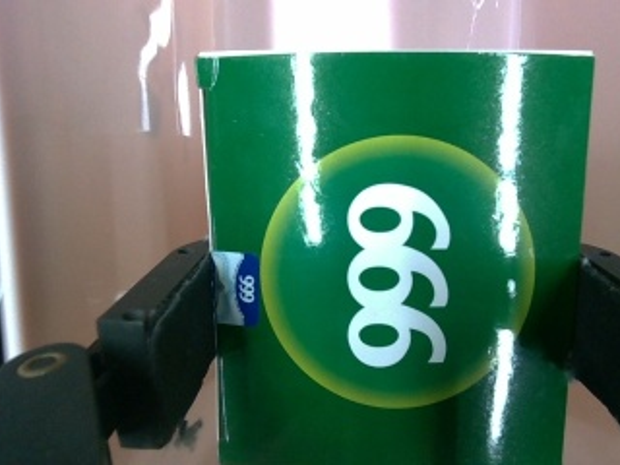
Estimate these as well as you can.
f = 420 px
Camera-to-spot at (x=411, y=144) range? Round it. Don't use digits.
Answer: eight centimetres
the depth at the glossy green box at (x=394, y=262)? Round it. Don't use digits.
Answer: eight centimetres
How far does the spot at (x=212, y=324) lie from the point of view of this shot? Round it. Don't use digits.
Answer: nine centimetres
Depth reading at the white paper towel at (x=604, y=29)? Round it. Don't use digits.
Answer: white paper towel not visible
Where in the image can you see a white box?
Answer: not found
